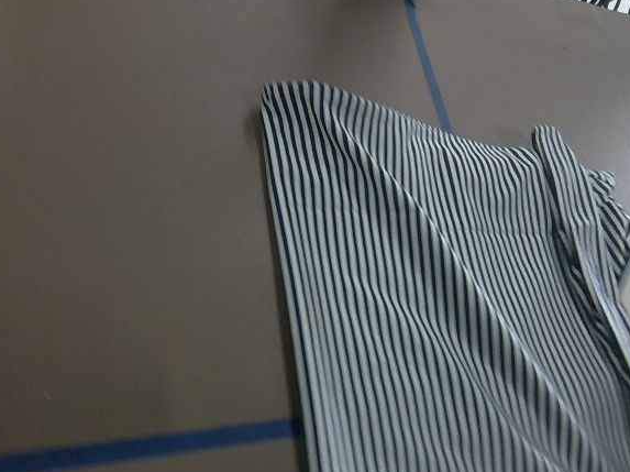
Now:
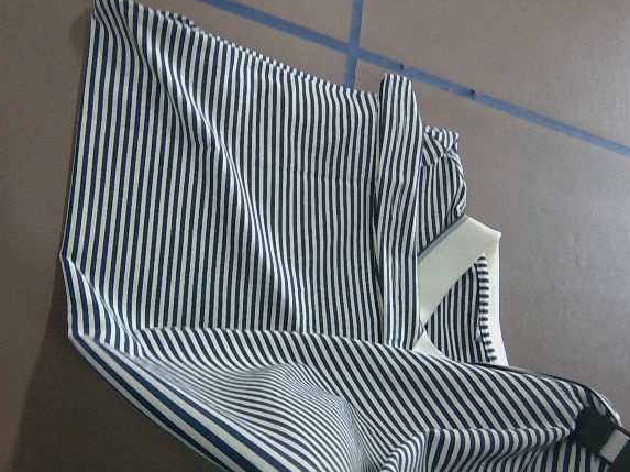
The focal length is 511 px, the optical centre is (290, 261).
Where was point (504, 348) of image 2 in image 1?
out of view
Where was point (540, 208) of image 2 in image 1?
out of view
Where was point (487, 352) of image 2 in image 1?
out of view
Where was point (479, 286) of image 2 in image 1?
out of view
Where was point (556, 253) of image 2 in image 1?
out of view
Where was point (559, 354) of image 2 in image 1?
out of view
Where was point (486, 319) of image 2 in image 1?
out of view
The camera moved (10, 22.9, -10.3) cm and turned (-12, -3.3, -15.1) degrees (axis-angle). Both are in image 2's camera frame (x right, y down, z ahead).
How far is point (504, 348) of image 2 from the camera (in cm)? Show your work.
Same point in image 1: out of view, so can't triangulate
Depth ≈ 46.4 cm
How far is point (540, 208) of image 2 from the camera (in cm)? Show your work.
Same point in image 1: out of view, so can't triangulate
Depth ≈ 49.6 cm
